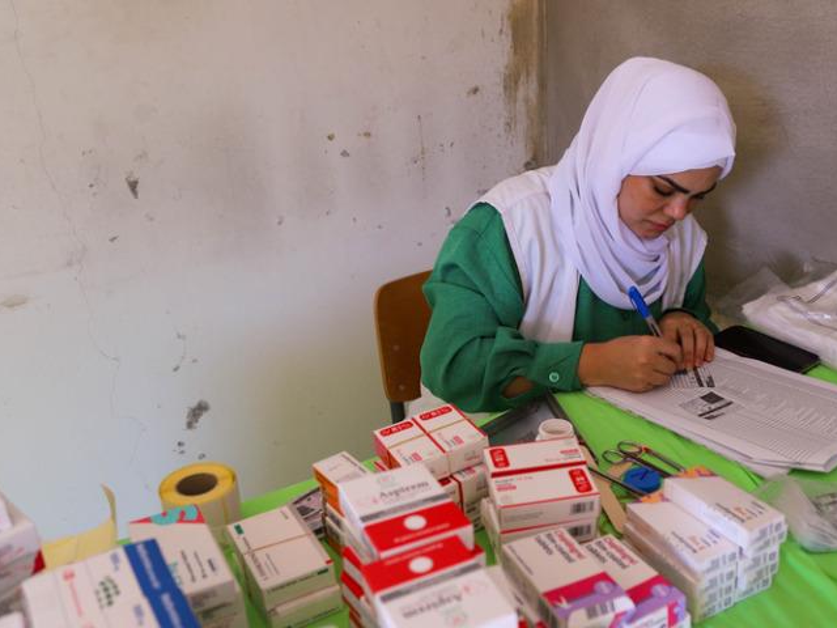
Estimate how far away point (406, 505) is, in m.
0.772
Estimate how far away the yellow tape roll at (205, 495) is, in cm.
96.8
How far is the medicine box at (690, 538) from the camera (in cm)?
87.2
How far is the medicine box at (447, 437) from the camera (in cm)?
99.9
